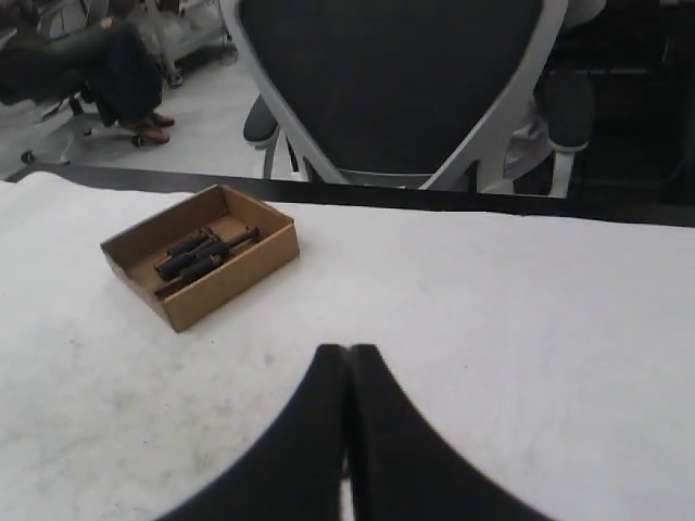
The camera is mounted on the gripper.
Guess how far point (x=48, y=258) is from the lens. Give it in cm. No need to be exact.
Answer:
Around 62 cm
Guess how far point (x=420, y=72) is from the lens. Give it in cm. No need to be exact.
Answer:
Around 78 cm
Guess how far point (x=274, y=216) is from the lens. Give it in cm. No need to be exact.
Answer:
Around 57 cm
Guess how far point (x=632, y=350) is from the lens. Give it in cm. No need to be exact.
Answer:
Around 41 cm
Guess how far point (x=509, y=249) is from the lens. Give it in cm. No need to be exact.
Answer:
Around 53 cm
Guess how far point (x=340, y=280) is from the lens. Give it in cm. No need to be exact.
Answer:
Around 52 cm
